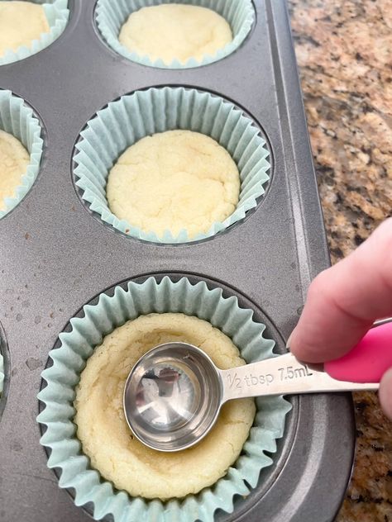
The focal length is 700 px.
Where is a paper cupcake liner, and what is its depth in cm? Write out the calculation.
Pixel: (77, 361)
Endpoints: (126, 519), (181, 279)
Apparent span = sqrt((181 - 126)^2 + (519 - 279)^2) = 246 px
Real span: about 6.8 cm
Depth = focal length * real span / apparent span = 700 * 6.8 / 246 = 19.3 cm
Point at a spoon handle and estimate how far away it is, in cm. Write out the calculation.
Pixel: (282, 380)
Endpoints: (221, 378), (378, 383)
Apparent span = sqrt((378 - 221)^2 + (383 - 378)^2) = 157 px
Real span: about 4.1 cm
Depth = focal length * real span / apparent span = 700 * 4.1 / 157 = 18.3 cm
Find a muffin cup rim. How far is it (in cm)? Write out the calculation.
Pixel: (114, 296)
Endpoints: (50, 467), (206, 283)
Apparent span = sqrt((206 - 50)^2 + (467 - 283)^2) = 241 px
Real span: about 7.0 cm
Depth = focal length * real span / apparent span = 700 * 7.0 / 241 = 20.3 cm
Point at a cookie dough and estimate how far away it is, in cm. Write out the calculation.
Pixel: (116, 430)
Endpoints: (136, 320), (172, 496)
Apparent span = sqrt((172 - 136)^2 + (496 - 320)^2) = 180 px
Real span: about 5.1 cm
Depth = focal length * real span / apparent span = 700 * 5.1 / 180 = 19.8 cm
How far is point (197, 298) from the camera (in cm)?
20.6
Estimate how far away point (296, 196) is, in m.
0.215
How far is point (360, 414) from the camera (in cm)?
20.2
